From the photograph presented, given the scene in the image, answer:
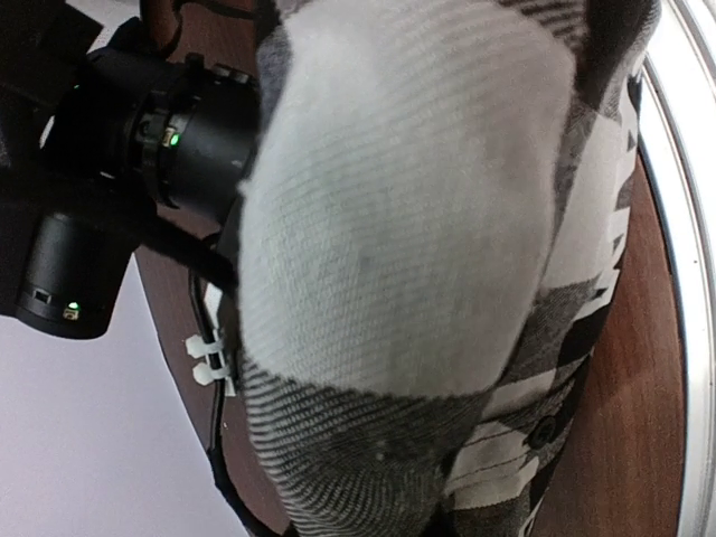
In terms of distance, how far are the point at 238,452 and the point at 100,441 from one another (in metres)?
0.28

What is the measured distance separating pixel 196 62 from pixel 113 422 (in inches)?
25.75

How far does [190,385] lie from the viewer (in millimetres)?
547

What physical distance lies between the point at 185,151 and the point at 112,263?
0.200ft

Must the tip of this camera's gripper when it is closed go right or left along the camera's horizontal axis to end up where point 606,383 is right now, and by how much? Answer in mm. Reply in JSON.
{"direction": "right", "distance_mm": 122}

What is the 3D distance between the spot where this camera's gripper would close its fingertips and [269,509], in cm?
52.2

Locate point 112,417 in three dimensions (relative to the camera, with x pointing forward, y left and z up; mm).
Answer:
(531, 451, -244)

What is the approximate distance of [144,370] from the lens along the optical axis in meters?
0.59

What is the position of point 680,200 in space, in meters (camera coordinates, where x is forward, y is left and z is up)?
(0.122, -0.136, 0.034)

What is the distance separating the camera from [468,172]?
4.4 cm

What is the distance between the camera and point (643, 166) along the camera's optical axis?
5.13 inches

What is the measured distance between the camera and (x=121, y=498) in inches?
19.68

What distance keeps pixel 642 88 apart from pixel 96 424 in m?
0.78

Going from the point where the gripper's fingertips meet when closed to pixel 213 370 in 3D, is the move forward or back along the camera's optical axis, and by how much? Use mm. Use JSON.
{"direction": "forward", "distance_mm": 50}

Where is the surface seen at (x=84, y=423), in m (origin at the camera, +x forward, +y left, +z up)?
(0.492, 0.489, -0.248)

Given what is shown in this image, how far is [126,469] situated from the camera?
0.52 m

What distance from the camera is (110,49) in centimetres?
11.6

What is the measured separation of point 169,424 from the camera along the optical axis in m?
0.60

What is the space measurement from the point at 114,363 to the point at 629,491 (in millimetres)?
722

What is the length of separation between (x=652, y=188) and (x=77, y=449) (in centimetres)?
78.4

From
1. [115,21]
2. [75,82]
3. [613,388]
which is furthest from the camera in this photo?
[115,21]

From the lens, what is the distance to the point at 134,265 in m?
0.61

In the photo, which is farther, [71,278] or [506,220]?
[71,278]

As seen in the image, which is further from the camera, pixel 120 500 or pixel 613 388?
pixel 120 500

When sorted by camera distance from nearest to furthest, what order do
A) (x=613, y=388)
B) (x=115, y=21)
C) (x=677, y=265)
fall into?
(x=677, y=265) → (x=613, y=388) → (x=115, y=21)

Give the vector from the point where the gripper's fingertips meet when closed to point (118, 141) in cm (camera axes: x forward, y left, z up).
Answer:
(2.1, 9.5, 10.5)
